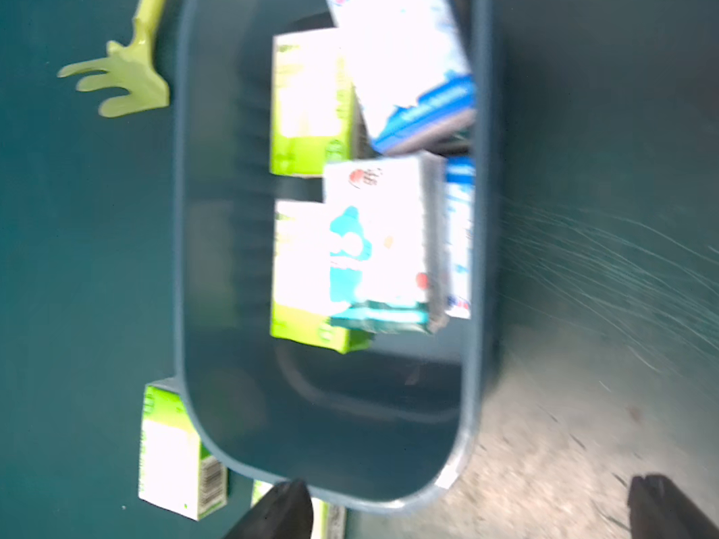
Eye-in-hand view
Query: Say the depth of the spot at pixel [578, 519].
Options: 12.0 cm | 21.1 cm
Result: 21.1 cm
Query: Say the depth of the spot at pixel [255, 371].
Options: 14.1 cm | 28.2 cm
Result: 28.2 cm
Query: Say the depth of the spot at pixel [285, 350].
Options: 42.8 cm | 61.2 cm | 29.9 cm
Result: 29.9 cm
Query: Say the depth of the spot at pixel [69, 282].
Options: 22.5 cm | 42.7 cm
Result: 42.7 cm
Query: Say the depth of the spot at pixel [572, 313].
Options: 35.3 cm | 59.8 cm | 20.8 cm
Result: 20.8 cm
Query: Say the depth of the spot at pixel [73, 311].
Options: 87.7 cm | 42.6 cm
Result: 42.6 cm
